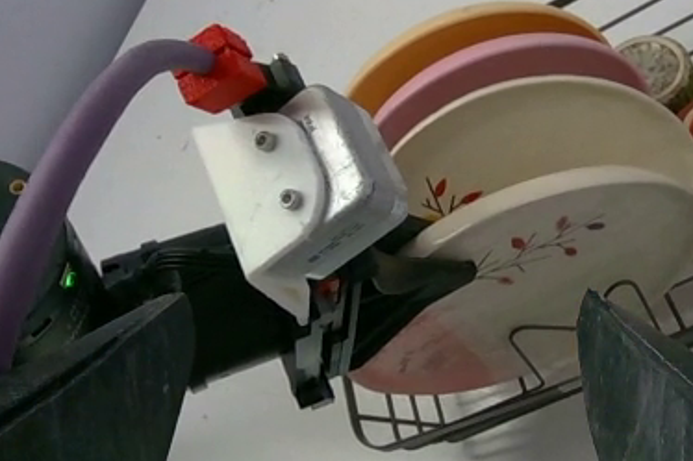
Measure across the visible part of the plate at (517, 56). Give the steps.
Real size ~ 13.5 cm
Opposite edges: (384, 105), (619, 54)
Size in pixels = sqrt((619 - 384)**2 + (105 - 54)**2) = 240 px
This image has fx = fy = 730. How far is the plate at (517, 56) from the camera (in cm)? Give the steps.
Depth = focal length * real size / size in pixels = 730 * 13.5 / 240 = 41.1 cm
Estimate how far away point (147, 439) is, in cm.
12.3
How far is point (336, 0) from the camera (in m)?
0.802
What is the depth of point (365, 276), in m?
0.249
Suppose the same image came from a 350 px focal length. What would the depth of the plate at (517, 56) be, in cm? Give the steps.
Depth = focal length * real size / size in pixels = 350 * 13.5 / 240 = 19.7 cm
